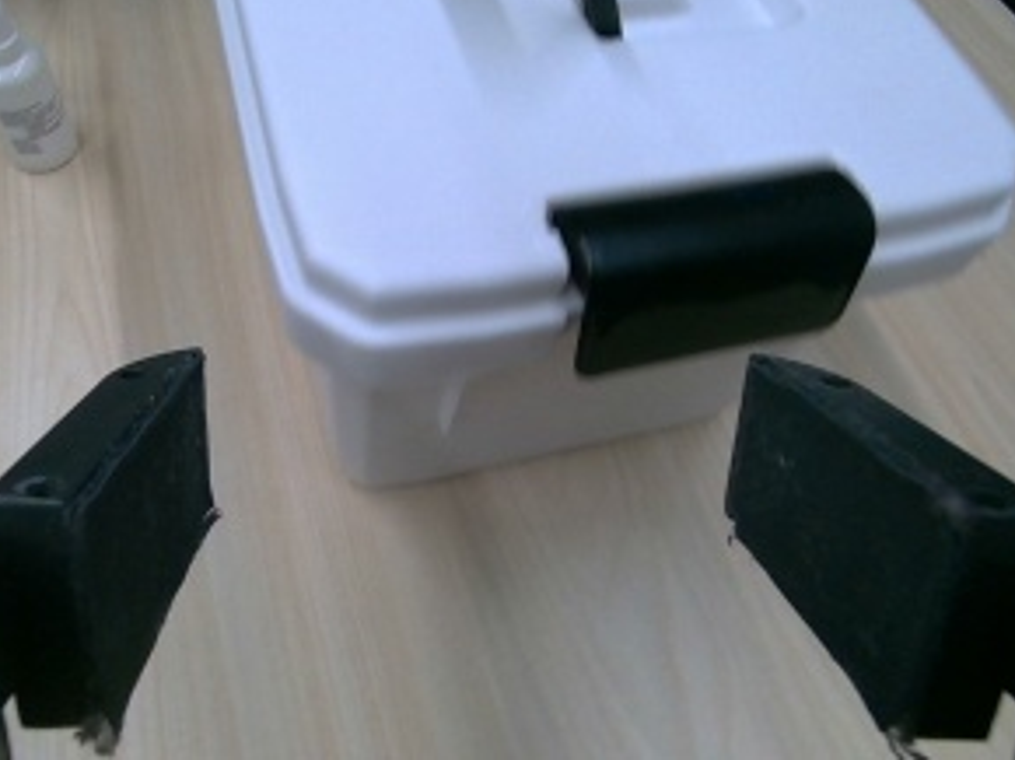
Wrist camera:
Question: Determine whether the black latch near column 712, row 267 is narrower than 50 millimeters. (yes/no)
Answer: yes

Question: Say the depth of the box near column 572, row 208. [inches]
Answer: 6.2 inches

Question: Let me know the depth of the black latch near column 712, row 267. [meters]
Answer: 0.157 meters

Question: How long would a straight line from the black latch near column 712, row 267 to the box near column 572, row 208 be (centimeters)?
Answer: 3.1 centimeters

